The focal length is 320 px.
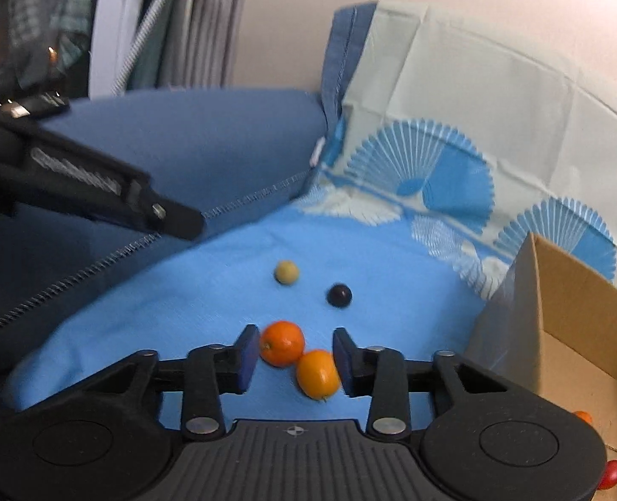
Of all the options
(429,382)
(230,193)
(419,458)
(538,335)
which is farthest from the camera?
(230,193)

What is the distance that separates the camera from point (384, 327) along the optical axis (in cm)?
32.0

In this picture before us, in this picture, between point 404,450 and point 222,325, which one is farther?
point 222,325

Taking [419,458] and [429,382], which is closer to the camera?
[419,458]

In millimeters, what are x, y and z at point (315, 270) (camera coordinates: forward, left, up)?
(375, -9, -24)

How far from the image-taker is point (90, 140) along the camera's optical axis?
215mm

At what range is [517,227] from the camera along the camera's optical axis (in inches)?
17.89

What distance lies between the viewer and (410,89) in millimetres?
487

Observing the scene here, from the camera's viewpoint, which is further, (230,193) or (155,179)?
(230,193)

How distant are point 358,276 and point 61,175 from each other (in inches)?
13.35

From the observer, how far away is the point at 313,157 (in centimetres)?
54.4

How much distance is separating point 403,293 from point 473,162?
28.2 centimetres

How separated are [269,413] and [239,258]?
190 millimetres

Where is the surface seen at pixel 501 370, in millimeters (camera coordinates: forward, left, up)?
(174, -131, -79)

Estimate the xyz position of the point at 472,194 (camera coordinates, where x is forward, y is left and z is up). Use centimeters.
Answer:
(48.4, -28.0, 9.6)

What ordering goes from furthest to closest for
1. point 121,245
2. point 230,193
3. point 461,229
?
point 461,229
point 230,193
point 121,245

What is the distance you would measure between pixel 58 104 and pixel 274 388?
32.4 cm

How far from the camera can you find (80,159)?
77 mm

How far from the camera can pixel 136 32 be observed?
23.65 inches

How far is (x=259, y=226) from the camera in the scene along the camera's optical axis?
428 millimetres

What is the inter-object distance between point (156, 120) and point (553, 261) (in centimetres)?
45.6

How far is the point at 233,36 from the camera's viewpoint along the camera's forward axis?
2.609ft

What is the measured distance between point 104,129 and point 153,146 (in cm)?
5.4
